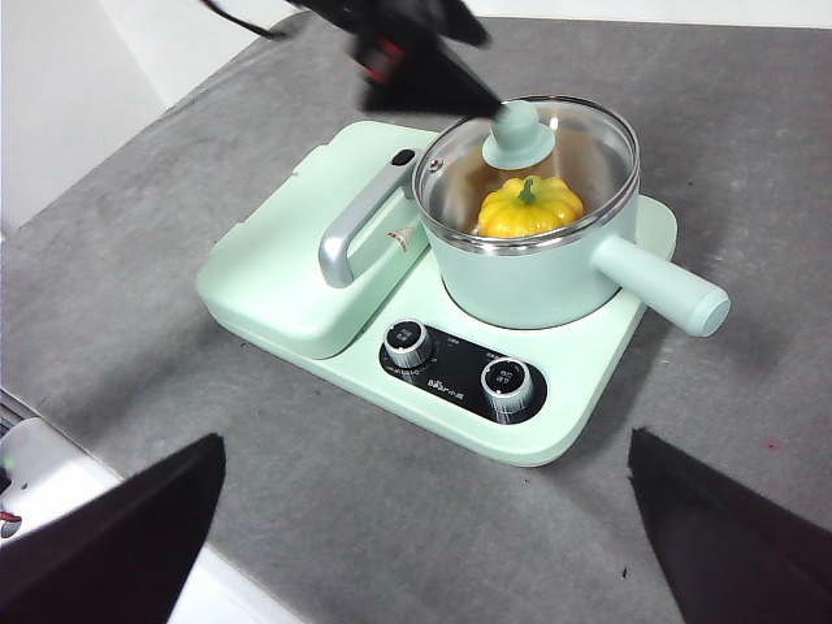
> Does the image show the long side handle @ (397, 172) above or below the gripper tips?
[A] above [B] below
[A] above
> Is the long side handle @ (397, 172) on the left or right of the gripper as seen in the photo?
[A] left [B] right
[A] left
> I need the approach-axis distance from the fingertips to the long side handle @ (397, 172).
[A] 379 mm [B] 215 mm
[A] 379 mm
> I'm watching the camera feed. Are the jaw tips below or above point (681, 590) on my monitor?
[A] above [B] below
[A] above
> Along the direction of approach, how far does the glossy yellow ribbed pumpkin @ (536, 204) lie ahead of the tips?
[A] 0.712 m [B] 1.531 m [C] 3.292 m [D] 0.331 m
[D] 0.331 m
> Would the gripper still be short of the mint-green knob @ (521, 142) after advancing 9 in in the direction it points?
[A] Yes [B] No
[A] Yes
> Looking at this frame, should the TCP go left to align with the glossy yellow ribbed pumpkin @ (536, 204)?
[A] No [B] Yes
[A] No
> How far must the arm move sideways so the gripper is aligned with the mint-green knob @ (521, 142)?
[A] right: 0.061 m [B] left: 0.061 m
[A] right: 0.061 m
